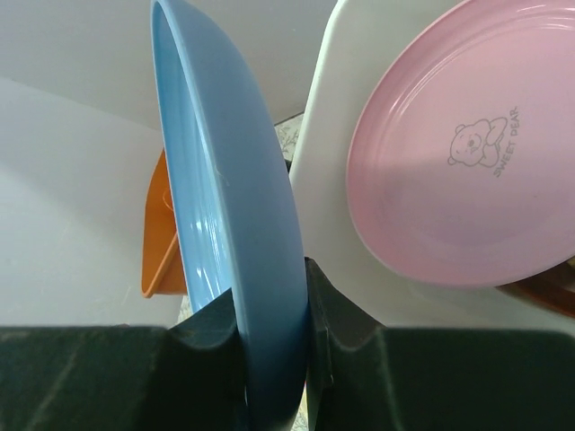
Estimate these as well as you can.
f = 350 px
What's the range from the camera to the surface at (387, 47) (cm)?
The camera is 31.7 centimetres from the surface at (387, 47).
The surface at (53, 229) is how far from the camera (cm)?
I'd say 87.2 centimetres.
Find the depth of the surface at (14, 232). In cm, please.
I'd say 83.2 centimetres.
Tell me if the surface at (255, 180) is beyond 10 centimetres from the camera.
no
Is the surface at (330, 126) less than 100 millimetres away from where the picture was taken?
no
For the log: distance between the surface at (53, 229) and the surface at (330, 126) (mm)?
They're about 847 millimetres apart.
